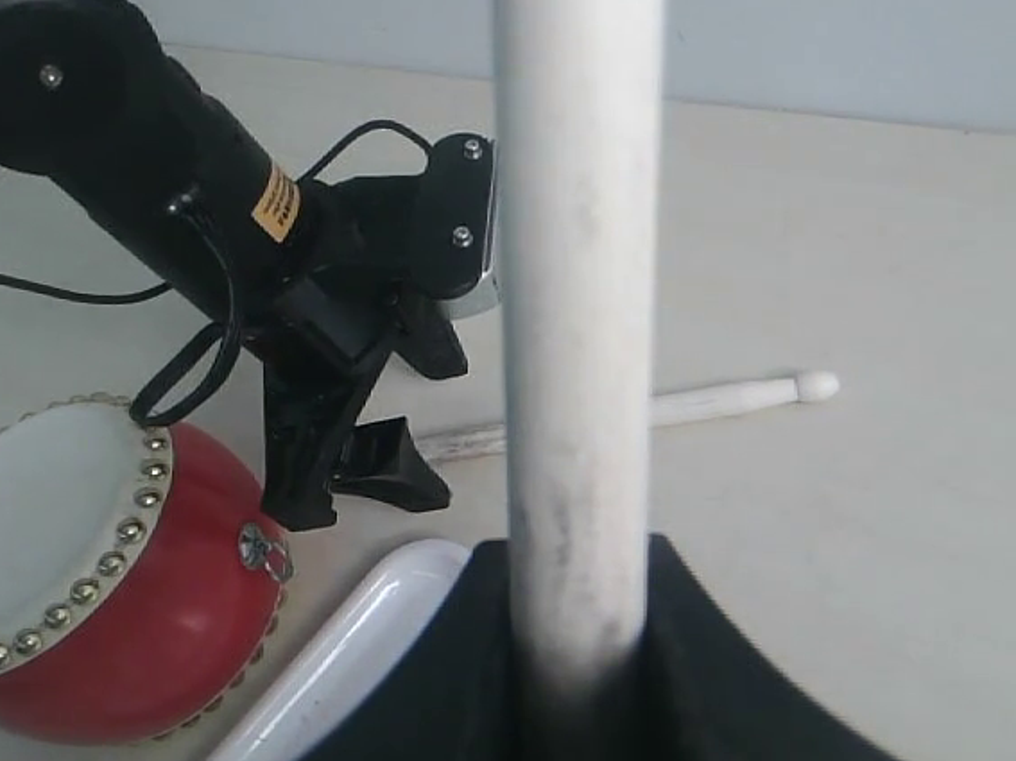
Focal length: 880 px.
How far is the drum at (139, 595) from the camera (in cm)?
35.4
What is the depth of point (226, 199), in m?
0.29
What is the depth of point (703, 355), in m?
0.43
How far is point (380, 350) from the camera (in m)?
0.33
